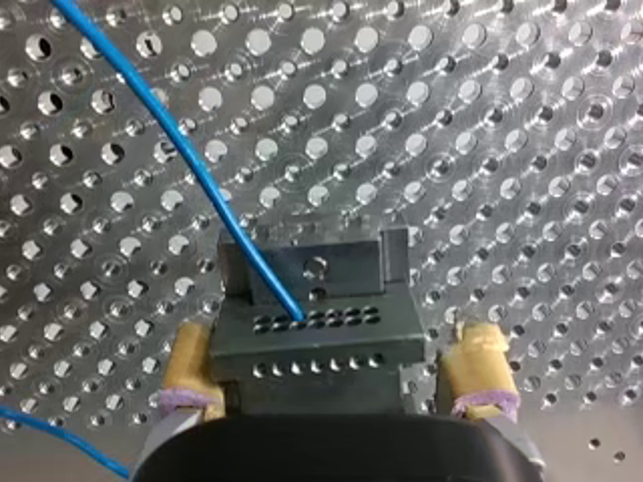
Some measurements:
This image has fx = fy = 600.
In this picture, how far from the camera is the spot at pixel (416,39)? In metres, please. 0.226 metres
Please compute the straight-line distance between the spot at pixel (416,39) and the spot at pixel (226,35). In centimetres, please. 7.0 centimetres
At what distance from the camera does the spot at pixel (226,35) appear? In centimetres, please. 22.4 centimetres
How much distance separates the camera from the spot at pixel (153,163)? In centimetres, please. 24.2 centimetres
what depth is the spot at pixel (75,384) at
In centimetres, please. 28.3 centimetres
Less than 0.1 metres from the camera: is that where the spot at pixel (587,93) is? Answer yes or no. no
